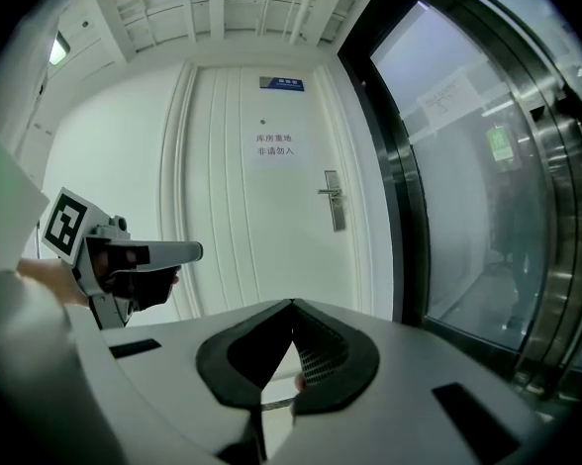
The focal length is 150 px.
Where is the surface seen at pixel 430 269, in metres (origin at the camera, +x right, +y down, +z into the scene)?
(0.837, 0.233, 0.694)

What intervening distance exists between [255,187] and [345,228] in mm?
515

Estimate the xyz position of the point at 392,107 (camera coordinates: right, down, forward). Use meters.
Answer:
(0.677, -0.830, 0.690)

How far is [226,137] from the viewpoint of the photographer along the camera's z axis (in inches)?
25.26

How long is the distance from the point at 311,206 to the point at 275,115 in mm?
557

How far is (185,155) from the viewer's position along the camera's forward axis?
589 mm

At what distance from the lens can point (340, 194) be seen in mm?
777

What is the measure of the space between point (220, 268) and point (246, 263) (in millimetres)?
126

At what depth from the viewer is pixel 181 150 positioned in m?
0.565

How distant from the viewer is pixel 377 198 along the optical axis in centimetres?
79.9

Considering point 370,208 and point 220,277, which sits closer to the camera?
point 220,277

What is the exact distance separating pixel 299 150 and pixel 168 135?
0.679m

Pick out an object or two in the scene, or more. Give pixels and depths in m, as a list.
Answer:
- lock plate [335,199]: 0.770 m

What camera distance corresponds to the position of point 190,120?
58.8cm

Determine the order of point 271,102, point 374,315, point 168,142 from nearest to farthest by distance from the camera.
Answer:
point 168,142 → point 271,102 → point 374,315

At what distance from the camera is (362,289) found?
0.778 meters

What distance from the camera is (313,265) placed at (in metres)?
0.749

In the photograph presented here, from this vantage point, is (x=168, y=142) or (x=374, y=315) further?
(x=374, y=315)
